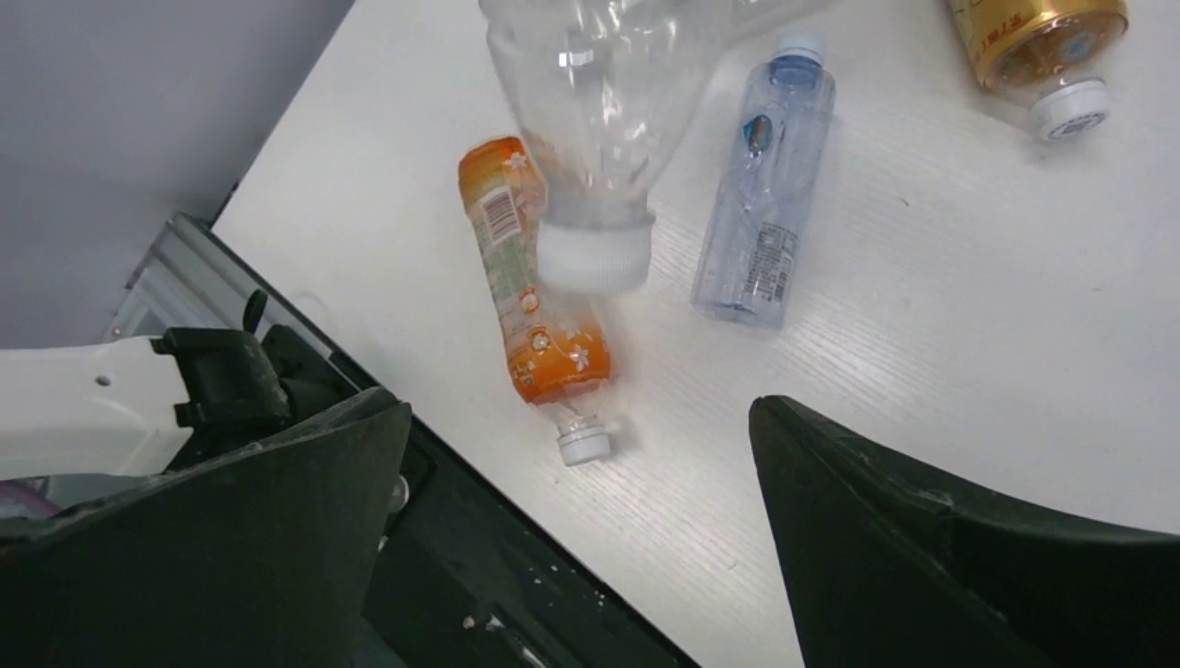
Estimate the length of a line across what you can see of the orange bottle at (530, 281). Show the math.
Actual size ≈ 21.6 cm
Opposite edges: (481, 144), (593, 458)
Size in the image = sqrt((593 - 481)^2 + (458 - 144)^2) = 333 px
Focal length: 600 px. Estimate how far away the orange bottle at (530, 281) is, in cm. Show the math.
Distance = focal length * actual size / size in the image = 600 * 21.6 / 333 = 38.9 cm
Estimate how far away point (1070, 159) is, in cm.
33.6
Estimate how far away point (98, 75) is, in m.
0.47
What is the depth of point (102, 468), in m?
0.30
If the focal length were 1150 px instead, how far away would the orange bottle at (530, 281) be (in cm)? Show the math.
Distance = focal length * actual size / size in the image = 1150 * 21.6 / 333 = 74.6 cm
